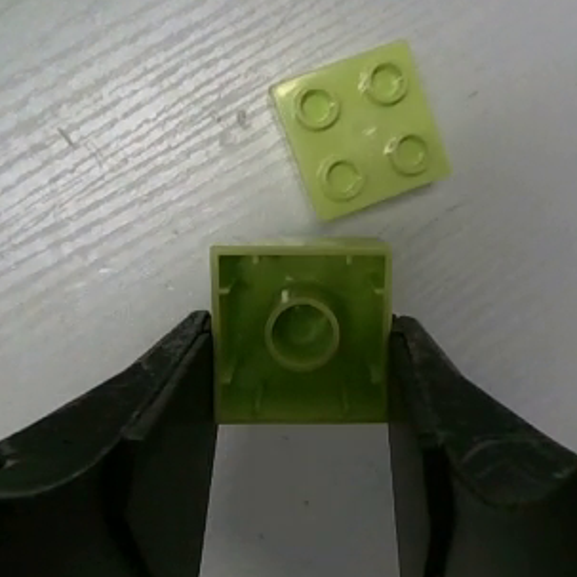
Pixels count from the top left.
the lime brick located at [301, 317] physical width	31 mm.
